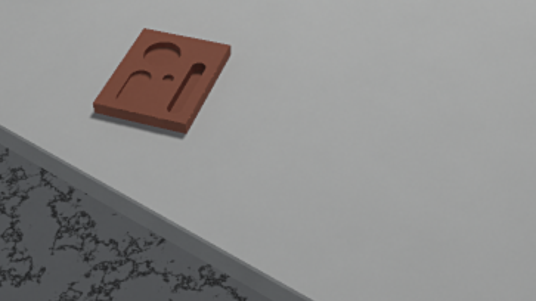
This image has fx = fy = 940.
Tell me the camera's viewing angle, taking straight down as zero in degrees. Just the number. 44
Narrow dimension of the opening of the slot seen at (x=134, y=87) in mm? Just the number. 22
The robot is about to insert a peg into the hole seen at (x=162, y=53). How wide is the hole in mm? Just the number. 38
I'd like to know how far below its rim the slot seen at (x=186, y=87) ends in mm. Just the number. 10
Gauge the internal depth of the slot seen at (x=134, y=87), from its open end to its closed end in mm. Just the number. 4
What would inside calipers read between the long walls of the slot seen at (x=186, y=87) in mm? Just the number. 15
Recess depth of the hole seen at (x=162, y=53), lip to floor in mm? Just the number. 7
